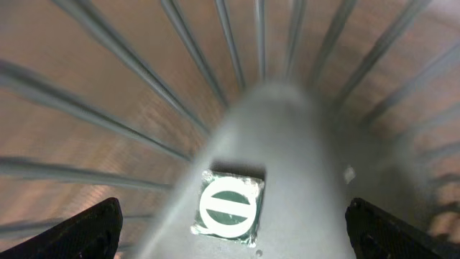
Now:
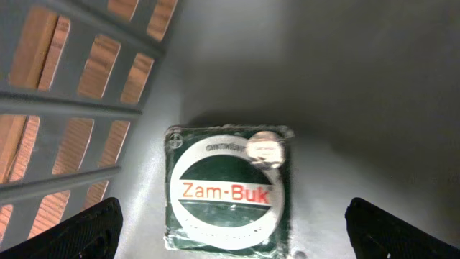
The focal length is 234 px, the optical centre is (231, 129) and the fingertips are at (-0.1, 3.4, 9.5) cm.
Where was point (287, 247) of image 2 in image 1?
[254, 238]
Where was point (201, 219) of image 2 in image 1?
[214, 219]
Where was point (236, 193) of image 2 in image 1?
[235, 205]
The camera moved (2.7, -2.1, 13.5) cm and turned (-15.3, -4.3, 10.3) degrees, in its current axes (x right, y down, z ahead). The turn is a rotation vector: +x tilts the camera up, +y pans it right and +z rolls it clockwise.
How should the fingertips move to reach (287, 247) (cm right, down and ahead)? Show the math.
In image 1: (254, 238)
Lens distortion: small
Corrected for the turn = (254, 238) rotated by (15.3, 4.3, -10.3) degrees = (282, 163)
Disparity in y = 163 − 247 = -84 px
Pixels from centre = 163 − 129 = 34 px
Depth = (focal length × move down − pixels from centre × move ahead) ÷ disparity = (234 × (-2.1) − 34 × 13.5) ÷ (-84) = (-491.4 − 459) ÷ (-84) = -950.4 ÷ (-84) = 11.3 cm
Right of the camera = (x − centre x) × depth ÷ focal length = (287 − 231) × 11.3 ÷ 234 = 2.7 cm
Down from the camera = (y − centre y) × depth ÷ focal length = (247 − 129) × 11.3 ÷ 234 = 5.7 cm
Offset = (right, down, depth) − fingertips = (2.7, 5.7, 11.3) − (-0.1, 3.4, 9.5) = (2.8, 2.3, 1.8) cm
Is that point where the fingertips would close? no
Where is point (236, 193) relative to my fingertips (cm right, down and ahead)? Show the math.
In image 1: (235, 205)
Lens distortion: small
Corrected for the turn = (235, 205) rotated by (15.3, 4.3, -10.3) degrees = (260, 137)
Disparity in y = 137 − 193 = -56 px
Pixels from centre = 137 − 129 = 8 px
Depth = (focal length × move down − pixels from centre × move ahead) ÷ disparity = (234 × (-2.1) − 8 × 13.5) ÷ (-56) = (-491.4 − 108) ÷ (-56) = -599.4 ÷ (-56) = 10.7 cm
Right of the camera = (x − centre x) × depth ÷ focal length = (236 − 231) × 10.7 ÷ 234 = 0.2 cm
Down from the camera = (y − centre y) × depth ÷ focal length = (193 − 129) × 10.7 ÷ 234 = 2.9 cm
Offset = (right, down, depth) − fingertips = (0.2, 2.9, 10.7) − (-0.1, 3.4, 9.5) = (0.3, -0.5, 1.2) cm
Is that point where the fingertips would close? maybe
